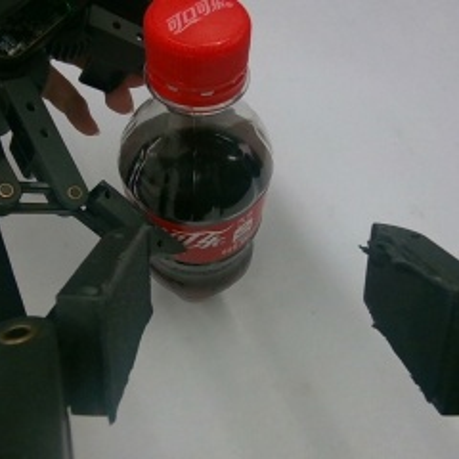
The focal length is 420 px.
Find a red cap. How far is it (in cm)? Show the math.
Position in the image: (196, 29)
Edge pixels: (146, 53), (247, 53)
Span in pixels = 247 - 146 = 101 px
True span ~ 2.9 cm
Depth = focal length * true span / span in pixels = 420 * 2.9 / 101 = 12.1 cm
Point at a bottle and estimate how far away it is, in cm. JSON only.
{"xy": [196, 163], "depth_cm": 14.5}
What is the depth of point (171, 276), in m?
0.188
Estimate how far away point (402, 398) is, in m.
0.247
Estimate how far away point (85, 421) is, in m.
0.239
